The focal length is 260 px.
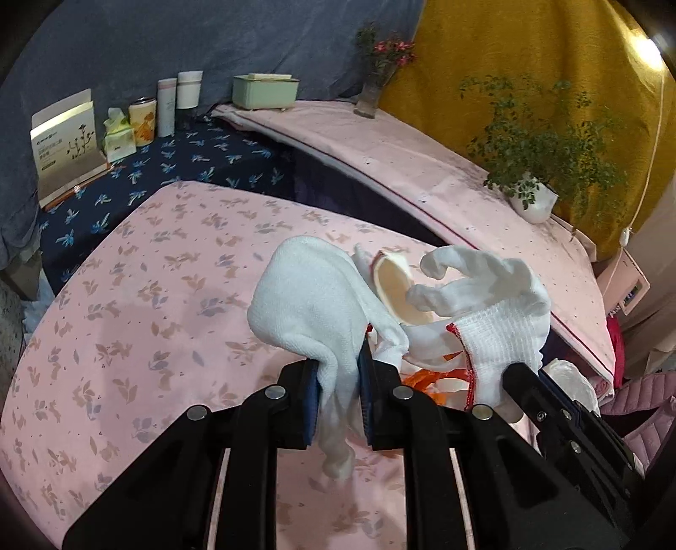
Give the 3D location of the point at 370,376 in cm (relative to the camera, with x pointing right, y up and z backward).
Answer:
(1.1, -3.6, -8.7)

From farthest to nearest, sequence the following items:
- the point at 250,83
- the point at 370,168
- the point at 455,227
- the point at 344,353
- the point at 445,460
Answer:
1. the point at 250,83
2. the point at 370,168
3. the point at 455,227
4. the point at 344,353
5. the point at 445,460

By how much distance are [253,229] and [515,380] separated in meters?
0.361

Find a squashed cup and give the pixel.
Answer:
(393,287)

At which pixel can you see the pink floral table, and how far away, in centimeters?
[148, 296], 24.9 centimeters

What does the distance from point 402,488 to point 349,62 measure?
1.316 metres

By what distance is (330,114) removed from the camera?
0.810 metres

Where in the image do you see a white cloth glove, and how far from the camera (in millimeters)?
(309, 304), 100 millimeters

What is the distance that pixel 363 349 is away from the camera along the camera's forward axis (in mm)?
106

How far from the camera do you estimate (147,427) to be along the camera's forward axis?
0.514ft

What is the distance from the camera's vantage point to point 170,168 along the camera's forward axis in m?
0.479

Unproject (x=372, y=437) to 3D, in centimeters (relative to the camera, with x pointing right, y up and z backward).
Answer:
(1.0, -4.7, -6.4)

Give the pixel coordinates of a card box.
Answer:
(64, 144)

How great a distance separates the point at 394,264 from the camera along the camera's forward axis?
0.208m

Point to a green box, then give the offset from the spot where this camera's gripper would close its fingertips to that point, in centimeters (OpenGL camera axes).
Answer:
[264,91], offset (-22.5, 59.0, -49.2)

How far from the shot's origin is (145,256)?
28.7cm

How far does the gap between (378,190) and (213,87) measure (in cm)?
68.2

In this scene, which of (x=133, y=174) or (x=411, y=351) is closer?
(x=411, y=351)

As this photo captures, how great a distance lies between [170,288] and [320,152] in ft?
1.458

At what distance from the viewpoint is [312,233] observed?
1.266 ft

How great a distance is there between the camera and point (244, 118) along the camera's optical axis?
0.638m

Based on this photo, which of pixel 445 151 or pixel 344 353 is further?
pixel 445 151
